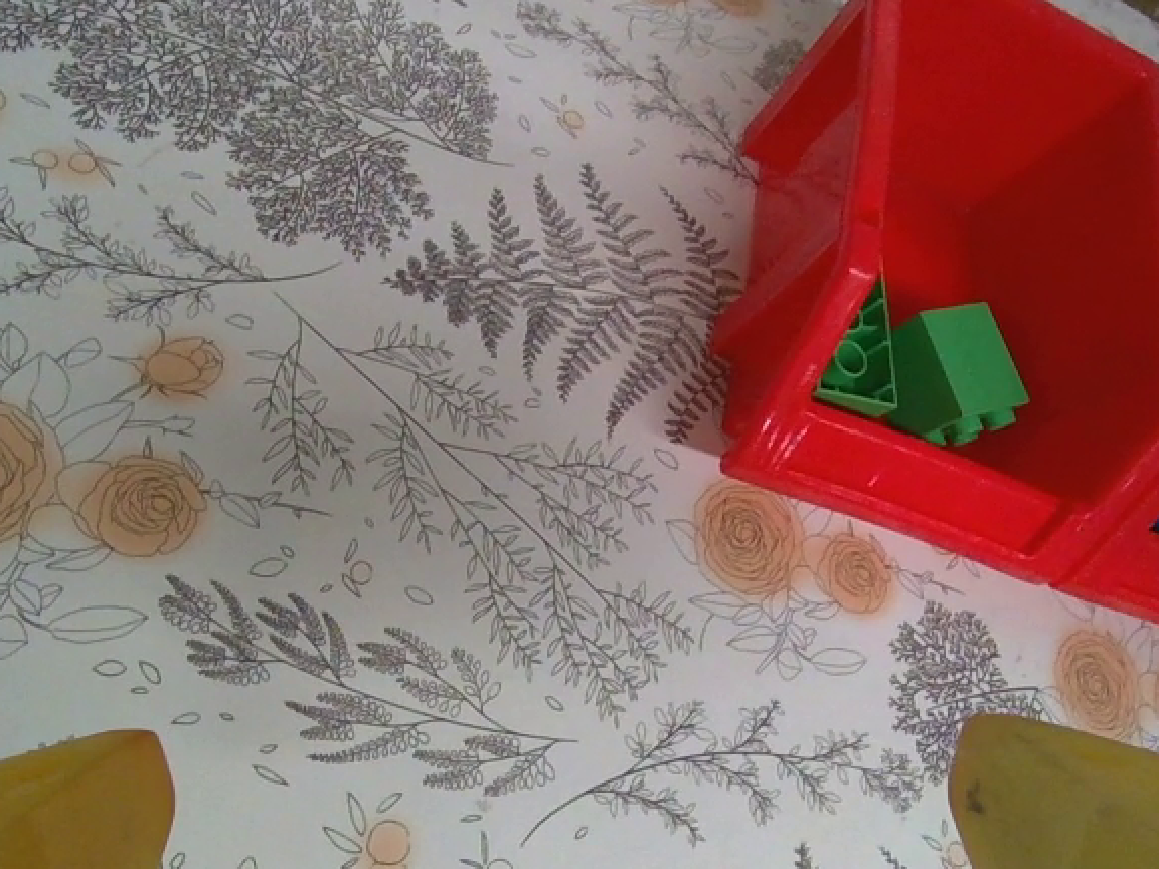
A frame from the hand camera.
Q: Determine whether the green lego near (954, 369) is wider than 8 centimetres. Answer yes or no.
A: no
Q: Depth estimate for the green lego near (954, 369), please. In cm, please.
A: 25.7 centimetres
